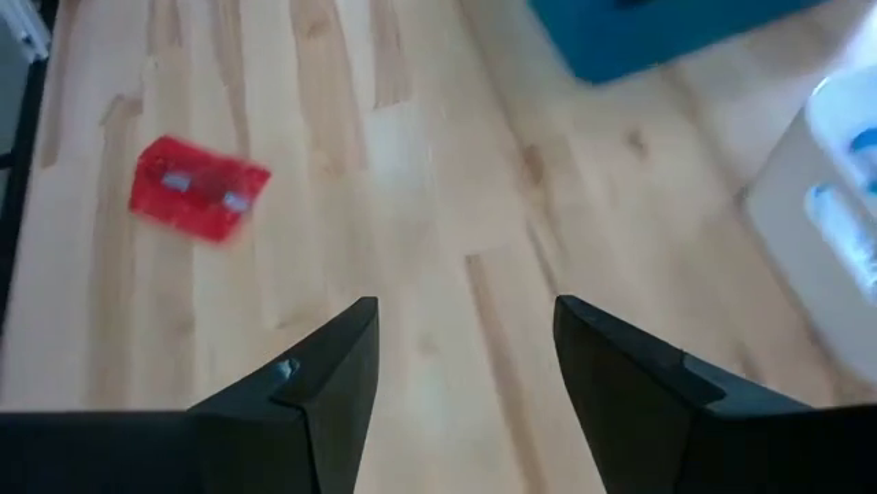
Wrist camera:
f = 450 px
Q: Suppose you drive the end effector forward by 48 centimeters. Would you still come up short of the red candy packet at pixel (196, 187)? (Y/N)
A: N.
